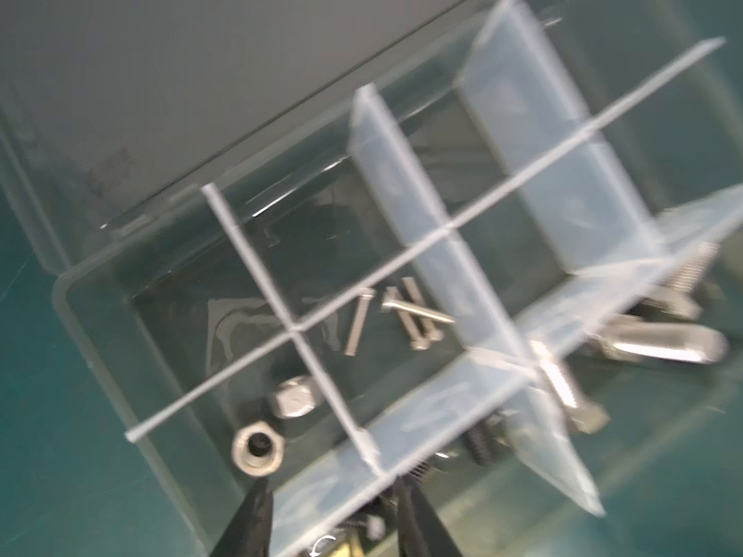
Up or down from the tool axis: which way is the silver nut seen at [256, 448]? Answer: You'd move down.
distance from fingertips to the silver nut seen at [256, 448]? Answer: That's about 9.8 centimeters.
